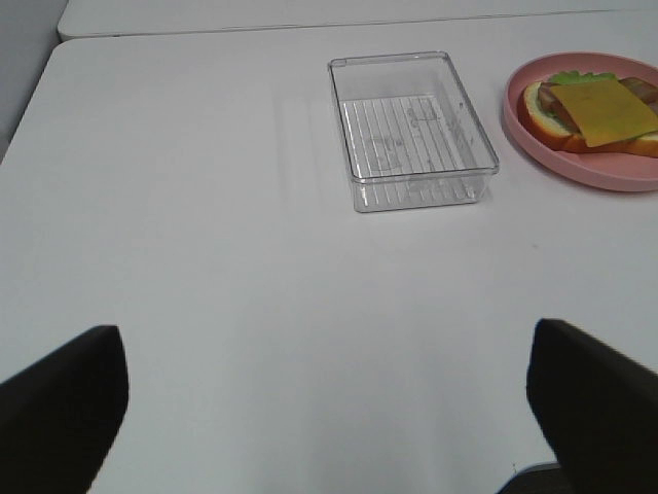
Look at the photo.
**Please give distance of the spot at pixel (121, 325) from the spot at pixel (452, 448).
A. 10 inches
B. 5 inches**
A.

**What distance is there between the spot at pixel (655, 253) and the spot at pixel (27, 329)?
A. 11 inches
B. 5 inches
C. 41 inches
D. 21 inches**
D.

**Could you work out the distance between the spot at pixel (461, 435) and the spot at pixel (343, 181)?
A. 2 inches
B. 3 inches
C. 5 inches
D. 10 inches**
D.

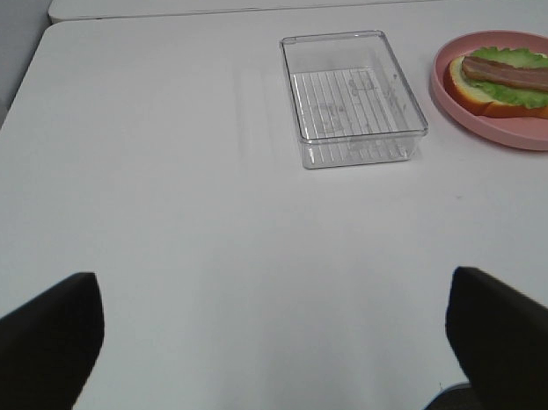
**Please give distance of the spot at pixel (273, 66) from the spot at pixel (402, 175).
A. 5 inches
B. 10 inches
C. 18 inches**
B.

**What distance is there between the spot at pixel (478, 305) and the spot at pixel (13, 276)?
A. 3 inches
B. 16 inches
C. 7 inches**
B.

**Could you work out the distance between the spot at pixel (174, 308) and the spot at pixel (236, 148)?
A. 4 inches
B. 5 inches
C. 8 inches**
C.

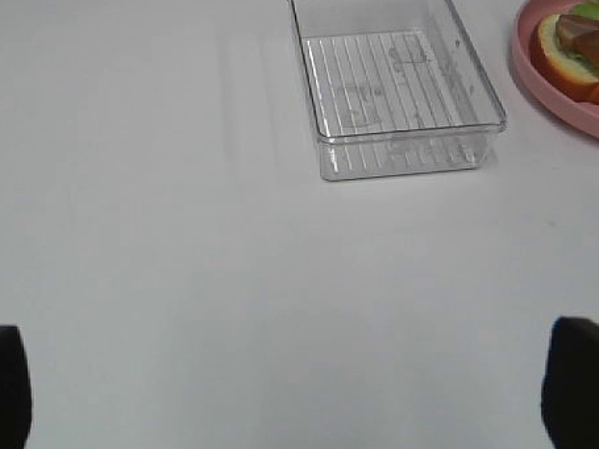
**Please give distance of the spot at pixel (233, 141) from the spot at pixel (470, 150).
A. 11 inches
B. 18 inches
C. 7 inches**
C.

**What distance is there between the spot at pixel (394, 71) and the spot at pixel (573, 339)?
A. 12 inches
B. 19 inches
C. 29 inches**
B.

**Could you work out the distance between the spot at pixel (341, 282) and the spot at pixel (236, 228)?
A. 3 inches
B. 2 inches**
A.

